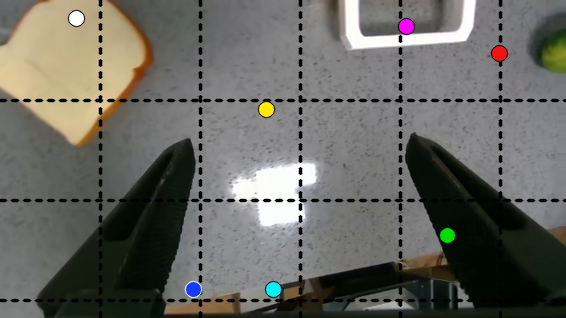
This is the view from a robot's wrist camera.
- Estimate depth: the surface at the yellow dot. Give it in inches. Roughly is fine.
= 13
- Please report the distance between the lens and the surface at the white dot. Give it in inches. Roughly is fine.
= 10
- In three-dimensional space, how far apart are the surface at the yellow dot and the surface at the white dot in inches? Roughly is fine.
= 8
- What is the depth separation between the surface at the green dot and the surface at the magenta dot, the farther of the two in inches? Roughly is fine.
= 10
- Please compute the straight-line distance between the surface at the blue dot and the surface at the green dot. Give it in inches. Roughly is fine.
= 14
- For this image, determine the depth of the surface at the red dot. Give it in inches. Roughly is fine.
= 14
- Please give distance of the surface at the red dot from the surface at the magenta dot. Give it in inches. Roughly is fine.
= 5
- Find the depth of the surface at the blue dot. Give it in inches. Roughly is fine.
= 15
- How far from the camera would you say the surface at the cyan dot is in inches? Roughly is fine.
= 15
